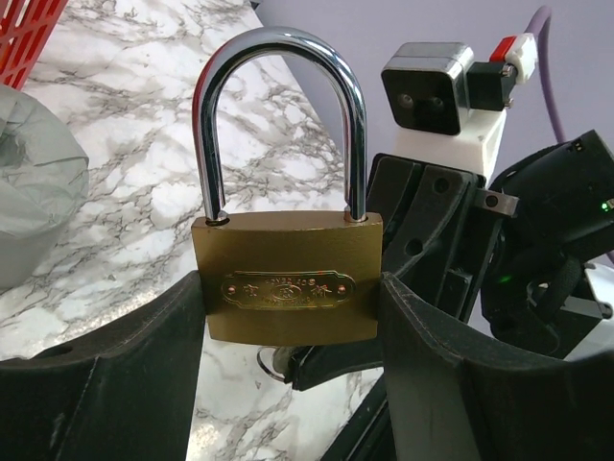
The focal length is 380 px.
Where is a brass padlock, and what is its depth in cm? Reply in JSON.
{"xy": [291, 278], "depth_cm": 13.3}
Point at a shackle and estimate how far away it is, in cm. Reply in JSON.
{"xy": [254, 43], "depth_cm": 11.3}
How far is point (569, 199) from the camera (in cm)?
21.8
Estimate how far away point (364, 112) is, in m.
0.121
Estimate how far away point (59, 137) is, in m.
0.250
